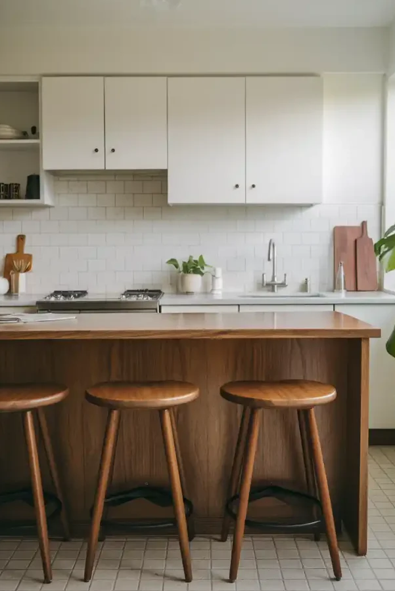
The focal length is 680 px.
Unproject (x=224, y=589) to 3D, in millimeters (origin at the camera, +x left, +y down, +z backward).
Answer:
(-101, 1102, -2540)

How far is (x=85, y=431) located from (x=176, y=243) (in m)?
2.43

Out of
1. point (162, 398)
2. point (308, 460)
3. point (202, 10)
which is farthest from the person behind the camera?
point (202, 10)

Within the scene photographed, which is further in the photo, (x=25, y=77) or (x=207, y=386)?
(x=25, y=77)

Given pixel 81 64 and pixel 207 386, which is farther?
pixel 81 64

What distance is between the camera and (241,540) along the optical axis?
2.58 metres

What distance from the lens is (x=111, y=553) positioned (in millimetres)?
2852

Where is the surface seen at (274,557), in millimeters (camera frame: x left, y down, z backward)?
(-317, 1083, -2795)

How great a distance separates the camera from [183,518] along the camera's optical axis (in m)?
2.58

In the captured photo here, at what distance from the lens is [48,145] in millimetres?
4795

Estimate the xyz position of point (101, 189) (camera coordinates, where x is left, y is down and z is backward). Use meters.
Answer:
(0.72, -0.80, -5.17)

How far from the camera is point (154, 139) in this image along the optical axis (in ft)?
15.7

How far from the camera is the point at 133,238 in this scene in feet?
17.0

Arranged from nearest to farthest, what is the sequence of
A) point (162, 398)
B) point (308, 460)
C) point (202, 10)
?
1. point (162, 398)
2. point (308, 460)
3. point (202, 10)

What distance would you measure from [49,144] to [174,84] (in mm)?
966

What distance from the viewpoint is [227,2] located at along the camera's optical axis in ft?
14.5

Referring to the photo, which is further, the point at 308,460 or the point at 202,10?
the point at 202,10

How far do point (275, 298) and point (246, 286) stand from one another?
66 cm

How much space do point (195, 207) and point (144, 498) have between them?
2.73 meters

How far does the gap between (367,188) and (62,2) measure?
2494mm

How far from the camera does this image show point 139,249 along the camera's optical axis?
5.18 metres

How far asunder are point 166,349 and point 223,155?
223cm

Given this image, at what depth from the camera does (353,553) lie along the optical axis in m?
2.83
